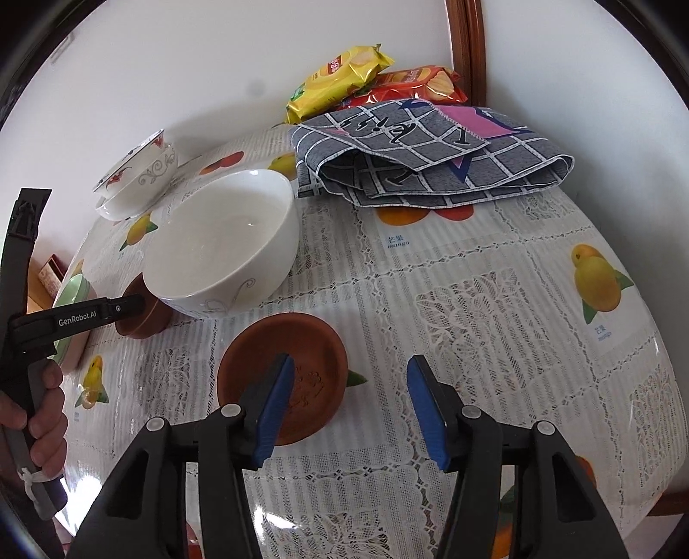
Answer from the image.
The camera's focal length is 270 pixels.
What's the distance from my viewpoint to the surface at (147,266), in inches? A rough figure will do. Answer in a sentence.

The depth of the surface at (147,266) is 6 in.

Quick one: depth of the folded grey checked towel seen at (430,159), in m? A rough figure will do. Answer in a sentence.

The folded grey checked towel seen at (430,159) has a depth from the camera of 0.21 m.

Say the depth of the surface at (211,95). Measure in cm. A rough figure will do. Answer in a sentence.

The camera is separated from the surface at (211,95) by 36 cm.

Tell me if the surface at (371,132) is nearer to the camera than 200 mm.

no

